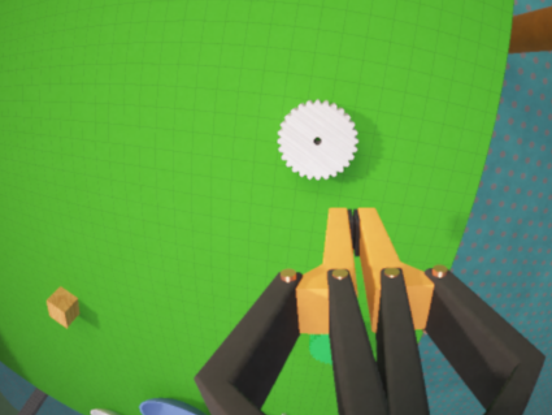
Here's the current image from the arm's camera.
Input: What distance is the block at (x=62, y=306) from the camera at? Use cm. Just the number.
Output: 30.4
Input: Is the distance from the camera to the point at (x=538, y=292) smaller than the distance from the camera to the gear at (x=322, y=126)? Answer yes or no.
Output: no
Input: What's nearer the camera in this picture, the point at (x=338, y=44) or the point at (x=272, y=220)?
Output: point at (x=338, y=44)
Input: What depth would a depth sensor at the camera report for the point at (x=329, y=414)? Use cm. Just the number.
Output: 34.2
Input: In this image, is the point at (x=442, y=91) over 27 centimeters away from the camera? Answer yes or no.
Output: no
